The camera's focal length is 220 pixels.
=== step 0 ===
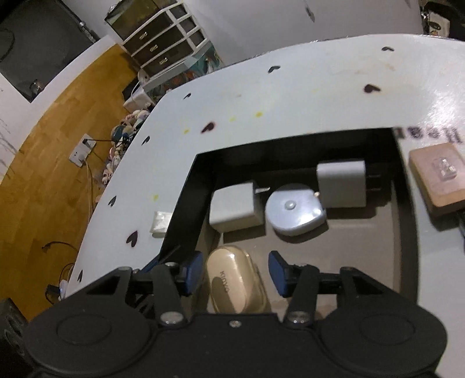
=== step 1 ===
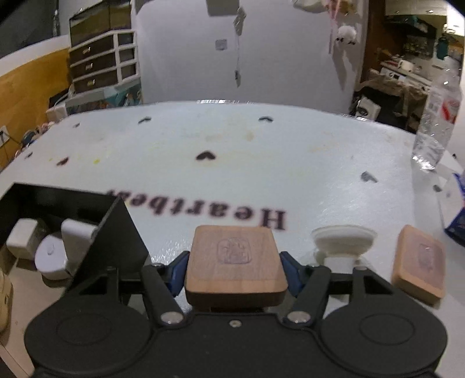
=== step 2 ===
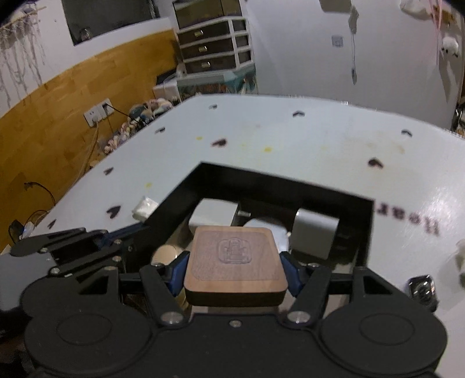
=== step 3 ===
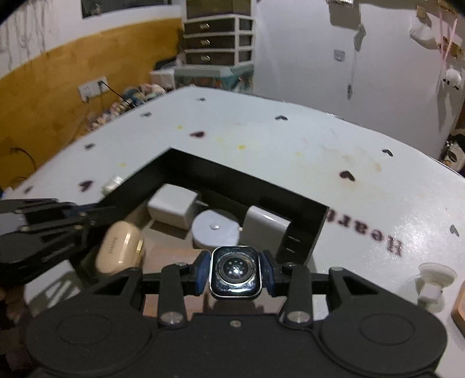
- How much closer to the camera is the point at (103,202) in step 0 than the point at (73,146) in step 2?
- 0.376 meters
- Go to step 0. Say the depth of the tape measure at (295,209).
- 0.194 meters
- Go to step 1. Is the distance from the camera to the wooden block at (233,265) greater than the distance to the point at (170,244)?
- no
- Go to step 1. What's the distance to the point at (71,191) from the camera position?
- 0.138 meters
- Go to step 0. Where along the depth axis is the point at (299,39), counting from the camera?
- 0.805 meters
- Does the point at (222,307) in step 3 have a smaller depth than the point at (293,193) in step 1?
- yes
